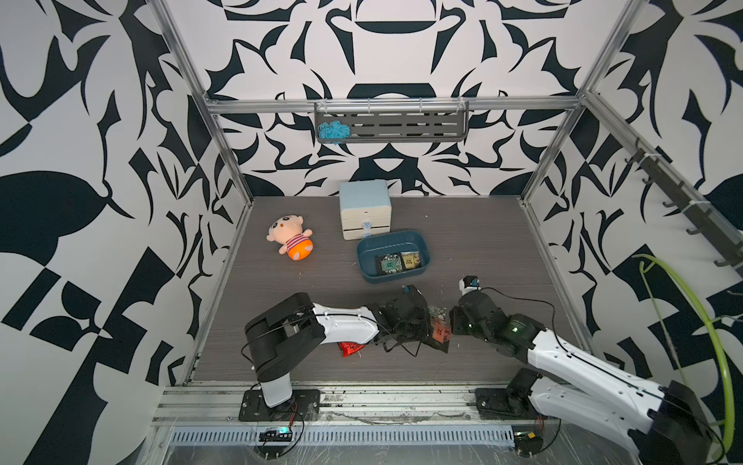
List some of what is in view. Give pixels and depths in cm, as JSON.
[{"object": "pink plush doll", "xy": [288, 231], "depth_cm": 102.0}, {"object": "blue scrunchie bundle", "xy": [336, 129], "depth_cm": 92.5}, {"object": "white blue drawer cabinet", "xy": [366, 205], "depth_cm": 98.6}, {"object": "black hook rail", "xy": [661, 173], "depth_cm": 65.2}, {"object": "lower red tea bag", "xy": [347, 348], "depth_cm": 82.6}, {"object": "white cable duct", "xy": [191, 436], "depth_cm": 71.4}]
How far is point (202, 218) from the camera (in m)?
0.954
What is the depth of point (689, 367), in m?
0.627
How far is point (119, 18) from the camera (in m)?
0.643
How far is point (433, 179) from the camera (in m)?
1.205
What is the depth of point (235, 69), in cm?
86.9
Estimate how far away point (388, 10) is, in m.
0.762
